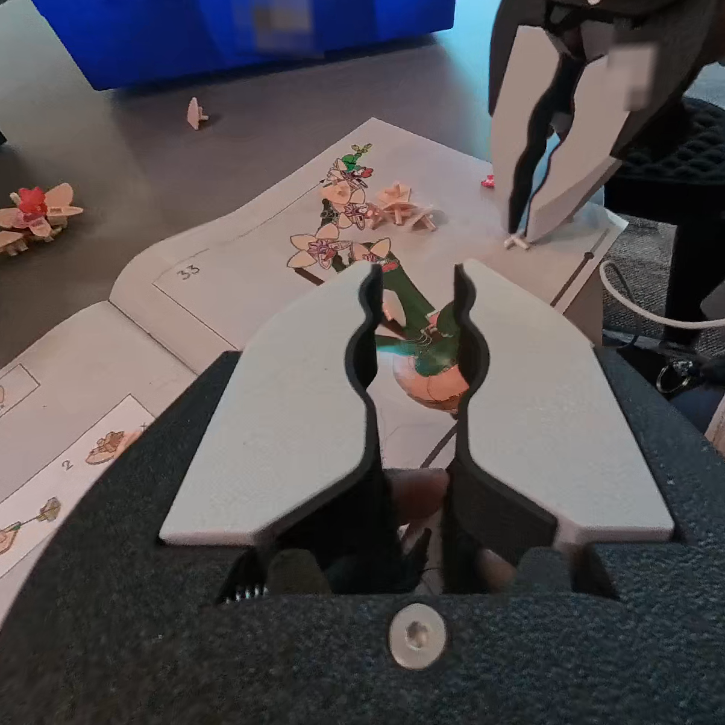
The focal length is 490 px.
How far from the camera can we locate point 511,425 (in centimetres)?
7.7

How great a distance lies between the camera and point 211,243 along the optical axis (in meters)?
0.26

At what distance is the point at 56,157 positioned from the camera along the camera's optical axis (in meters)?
0.32

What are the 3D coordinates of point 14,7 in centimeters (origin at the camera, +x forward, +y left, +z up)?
(46.7, 33.0, 34.5)

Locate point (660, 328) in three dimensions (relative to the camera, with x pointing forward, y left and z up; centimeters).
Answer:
(96.4, -64.0, 7.8)

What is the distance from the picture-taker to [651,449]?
71 mm

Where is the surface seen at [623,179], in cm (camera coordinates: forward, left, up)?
(29.8, -17.9, 12.6)

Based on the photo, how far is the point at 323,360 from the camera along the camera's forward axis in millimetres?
94

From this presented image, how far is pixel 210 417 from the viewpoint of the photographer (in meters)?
0.09

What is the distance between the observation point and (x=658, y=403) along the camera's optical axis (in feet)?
0.26

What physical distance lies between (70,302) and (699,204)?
383 millimetres

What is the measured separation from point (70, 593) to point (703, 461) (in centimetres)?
8.5

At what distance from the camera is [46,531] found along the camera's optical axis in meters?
0.19

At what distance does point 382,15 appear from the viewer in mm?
324

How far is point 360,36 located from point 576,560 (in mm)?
383
